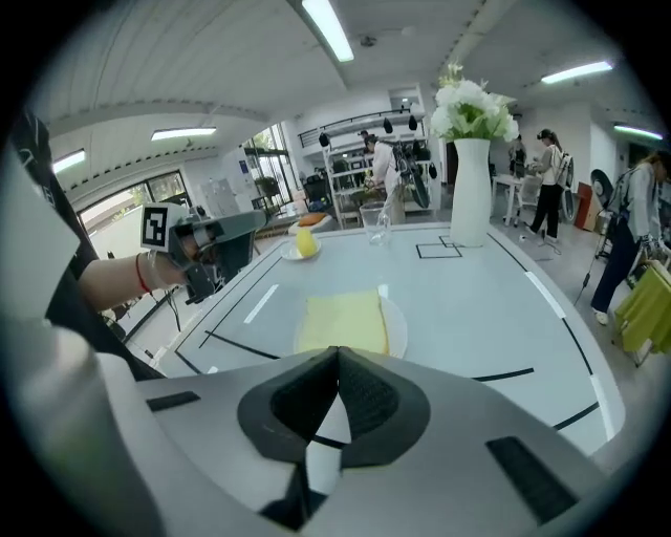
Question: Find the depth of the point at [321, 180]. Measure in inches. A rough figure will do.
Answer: 134 inches

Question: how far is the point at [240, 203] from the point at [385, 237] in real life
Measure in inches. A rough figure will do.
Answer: 201 inches

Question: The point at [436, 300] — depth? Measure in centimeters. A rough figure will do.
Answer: 23 centimeters

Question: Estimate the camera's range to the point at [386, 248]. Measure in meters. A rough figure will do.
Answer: 0.40 meters

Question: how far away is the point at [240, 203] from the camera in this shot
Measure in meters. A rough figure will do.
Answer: 4.07 meters

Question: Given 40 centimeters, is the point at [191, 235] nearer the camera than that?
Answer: Yes

